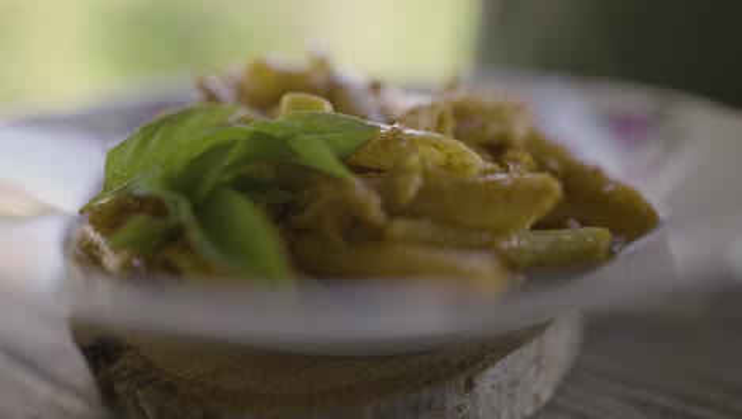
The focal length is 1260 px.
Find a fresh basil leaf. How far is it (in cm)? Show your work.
Pixel: (157, 145)
Edge pixels: (81, 210), (232, 105)
Apparent size = √((232 − 81)² + (210 − 105)²) = 184 px
Physical size ≈ 4.6 cm
Depth = focal length × physical size ÷ apparent size = 1260 × 4.6 ÷ 184 = 31.5 cm
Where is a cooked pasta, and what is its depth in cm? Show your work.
Pixel: (354, 186)
Edge pixels: (107, 176), (654, 210)
Apparent size = √((654 − 107)² + (210 − 176)²) = 548 px
Physical size ≈ 12.8 cm
Depth = focal length × physical size ÷ apparent size = 1260 × 12.8 ÷ 548 = 29.4 cm
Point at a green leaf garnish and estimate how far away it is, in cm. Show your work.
Pixel: (221, 184)
Edge pixels: (81, 210), (376, 130)
Apparent size = √((376 − 81)² + (210 − 130)²) = 306 px
Physical size ≈ 7.1 cm
Depth = focal length × physical size ÷ apparent size = 1260 × 7.1 ÷ 306 = 29.2 cm
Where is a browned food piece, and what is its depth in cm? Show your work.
Pixel: (400, 262)
Edge pixels: (294, 254), (509, 275)
Apparent size = √((509 − 294)² + (275 − 254)²) = 216 px
Physical size ≈ 4.8 cm
Depth = focal length × physical size ÷ apparent size = 1260 × 4.8 ÷ 216 = 28.0 cm
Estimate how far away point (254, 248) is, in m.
0.269
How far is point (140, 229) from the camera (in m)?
0.288
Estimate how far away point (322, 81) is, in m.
0.395
